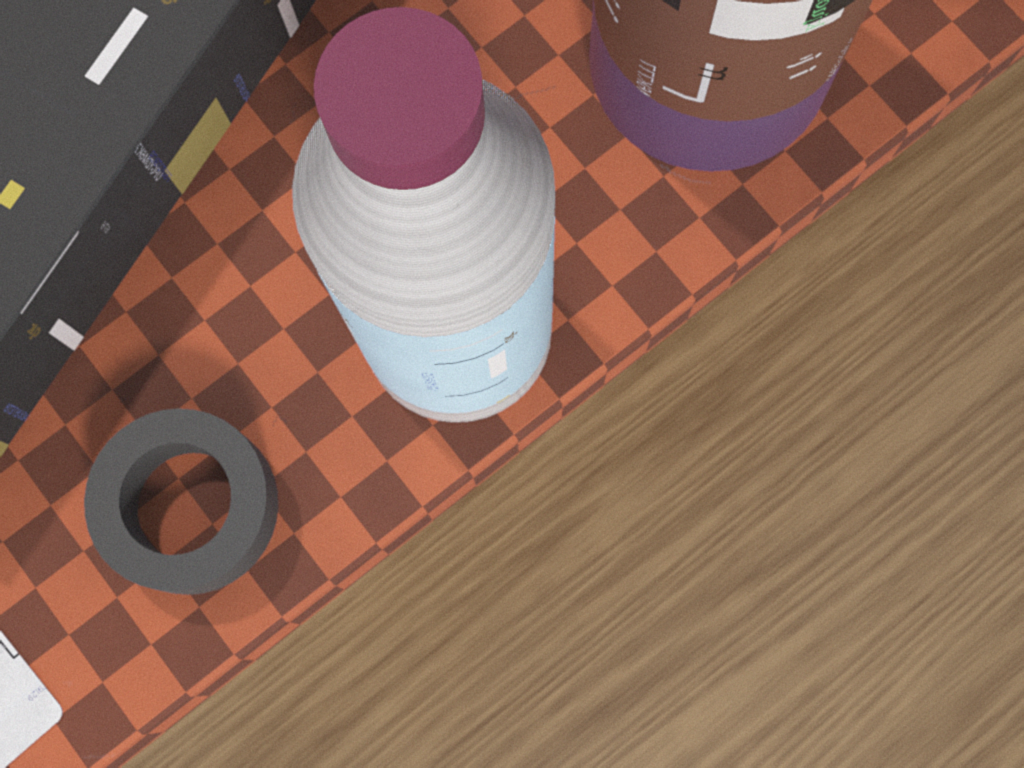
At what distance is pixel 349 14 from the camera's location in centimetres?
44.6

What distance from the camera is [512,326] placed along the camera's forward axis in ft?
1.089

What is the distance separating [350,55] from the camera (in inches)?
9.84

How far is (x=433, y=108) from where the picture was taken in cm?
24.8

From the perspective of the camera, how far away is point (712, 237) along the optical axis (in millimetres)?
429

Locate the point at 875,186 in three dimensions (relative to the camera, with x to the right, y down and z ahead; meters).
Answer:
(0.310, -0.168, 1.192)

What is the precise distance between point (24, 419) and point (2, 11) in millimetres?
119

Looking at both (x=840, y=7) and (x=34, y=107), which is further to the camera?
(x=34, y=107)

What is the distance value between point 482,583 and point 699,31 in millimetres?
826

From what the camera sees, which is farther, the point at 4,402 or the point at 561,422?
the point at 561,422

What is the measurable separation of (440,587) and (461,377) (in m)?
0.791

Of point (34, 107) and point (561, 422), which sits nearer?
point (34, 107)

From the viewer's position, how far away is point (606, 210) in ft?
1.414

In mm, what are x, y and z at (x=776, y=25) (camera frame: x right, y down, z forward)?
(64, -86, 336)

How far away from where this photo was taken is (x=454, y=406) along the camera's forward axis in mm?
394

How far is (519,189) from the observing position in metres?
0.285

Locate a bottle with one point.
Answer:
(429, 215)

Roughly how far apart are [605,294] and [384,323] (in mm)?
131
